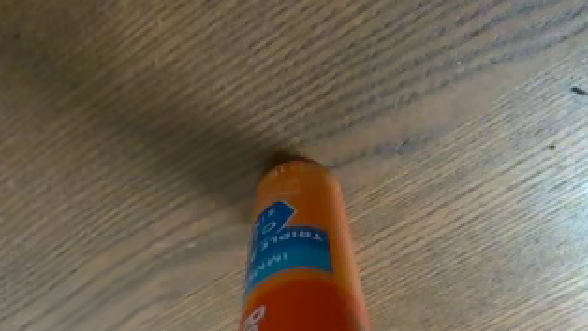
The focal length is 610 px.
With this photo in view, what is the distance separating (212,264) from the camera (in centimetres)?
20.1

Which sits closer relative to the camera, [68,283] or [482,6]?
[482,6]

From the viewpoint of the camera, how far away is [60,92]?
0.18m

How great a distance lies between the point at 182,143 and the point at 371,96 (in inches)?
2.33

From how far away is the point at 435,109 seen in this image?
0.609 feet

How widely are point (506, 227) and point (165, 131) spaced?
11.3 centimetres

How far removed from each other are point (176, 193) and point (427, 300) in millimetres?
92

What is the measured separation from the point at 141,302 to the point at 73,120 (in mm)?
66

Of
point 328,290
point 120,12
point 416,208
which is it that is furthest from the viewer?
point 416,208

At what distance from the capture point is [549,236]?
0.654 ft

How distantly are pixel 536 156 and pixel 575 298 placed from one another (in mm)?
55

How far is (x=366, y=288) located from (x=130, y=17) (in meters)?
0.11

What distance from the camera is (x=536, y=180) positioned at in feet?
0.63

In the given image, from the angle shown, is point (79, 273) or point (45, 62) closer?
point (45, 62)

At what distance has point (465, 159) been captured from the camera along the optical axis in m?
0.19

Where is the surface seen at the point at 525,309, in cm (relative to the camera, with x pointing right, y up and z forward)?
(7.9, -5.0, 20.8)

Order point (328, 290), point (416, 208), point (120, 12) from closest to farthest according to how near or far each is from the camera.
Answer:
point (328, 290) < point (120, 12) < point (416, 208)

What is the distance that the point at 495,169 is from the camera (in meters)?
0.19

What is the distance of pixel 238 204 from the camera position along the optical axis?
0.19 metres

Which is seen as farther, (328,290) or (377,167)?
(377,167)

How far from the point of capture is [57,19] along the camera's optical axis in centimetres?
17.6

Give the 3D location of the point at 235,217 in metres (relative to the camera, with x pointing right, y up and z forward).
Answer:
(-0.019, -0.017, 0.196)

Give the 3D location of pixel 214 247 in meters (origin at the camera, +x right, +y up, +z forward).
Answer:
(-0.026, -0.027, 0.199)
